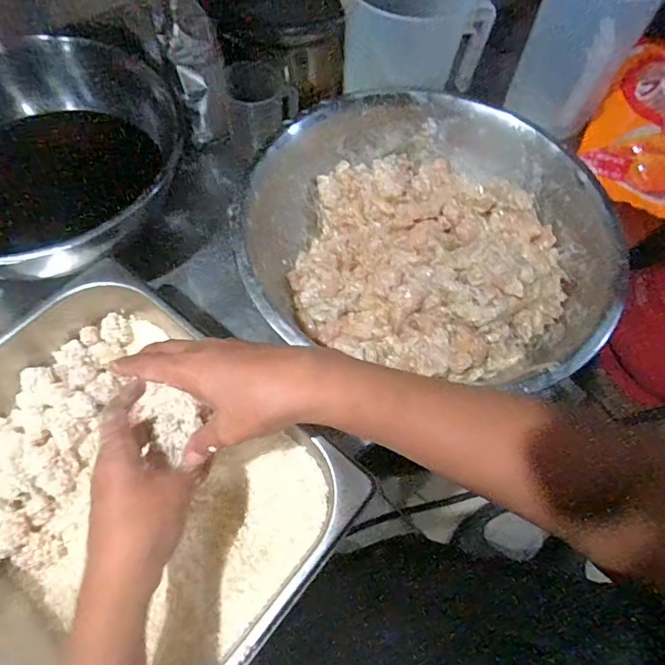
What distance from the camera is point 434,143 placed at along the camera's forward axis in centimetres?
54.0

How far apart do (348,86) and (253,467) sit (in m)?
0.455

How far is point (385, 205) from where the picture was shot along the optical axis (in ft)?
1.660

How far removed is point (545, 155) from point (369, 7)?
0.246m

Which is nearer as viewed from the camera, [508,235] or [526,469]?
[526,469]

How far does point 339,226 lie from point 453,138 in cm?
16.2

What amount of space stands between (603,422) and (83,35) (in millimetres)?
611

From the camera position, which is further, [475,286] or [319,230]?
[319,230]

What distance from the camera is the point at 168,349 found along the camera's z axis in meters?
0.336

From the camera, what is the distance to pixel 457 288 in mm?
437

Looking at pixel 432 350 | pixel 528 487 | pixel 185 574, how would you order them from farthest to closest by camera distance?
pixel 432 350, pixel 185 574, pixel 528 487

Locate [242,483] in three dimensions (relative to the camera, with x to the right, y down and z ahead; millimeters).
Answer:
(-77, 129, 406)

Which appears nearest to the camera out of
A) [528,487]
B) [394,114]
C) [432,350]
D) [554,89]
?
[528,487]

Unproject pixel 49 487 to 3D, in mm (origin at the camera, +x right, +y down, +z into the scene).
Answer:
(-231, 127, 387)

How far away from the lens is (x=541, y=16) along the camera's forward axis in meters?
0.569

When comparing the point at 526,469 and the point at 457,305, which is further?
the point at 457,305

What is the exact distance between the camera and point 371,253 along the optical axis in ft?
1.662

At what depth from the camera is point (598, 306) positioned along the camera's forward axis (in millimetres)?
409

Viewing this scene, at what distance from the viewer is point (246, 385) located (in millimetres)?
298

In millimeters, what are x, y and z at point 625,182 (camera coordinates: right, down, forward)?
(345, -177, 559)

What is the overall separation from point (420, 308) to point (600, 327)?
5.94 inches

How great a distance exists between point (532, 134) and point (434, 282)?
0.199 meters

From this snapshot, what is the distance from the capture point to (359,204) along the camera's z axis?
0.519 meters
